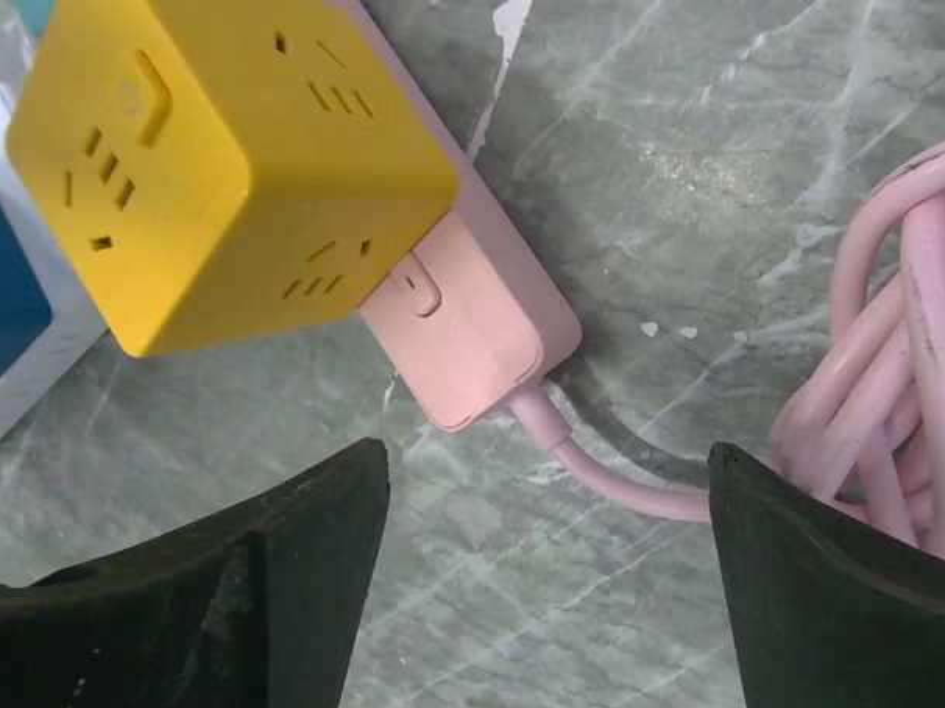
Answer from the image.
Figure out the distance from the fingertips to the white power strip. Round it. Tell me briefly.
Close to 27 cm.
